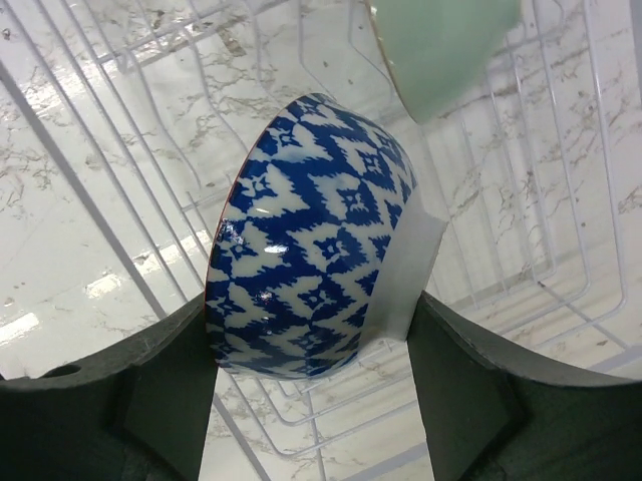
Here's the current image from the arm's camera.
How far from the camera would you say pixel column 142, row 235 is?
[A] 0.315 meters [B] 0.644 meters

[A]

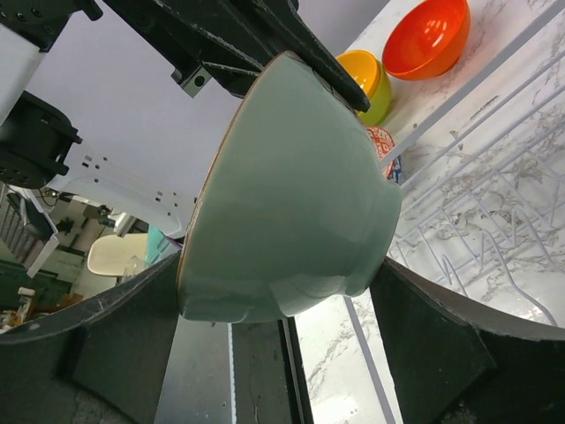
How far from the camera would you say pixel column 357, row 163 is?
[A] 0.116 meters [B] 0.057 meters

[A]

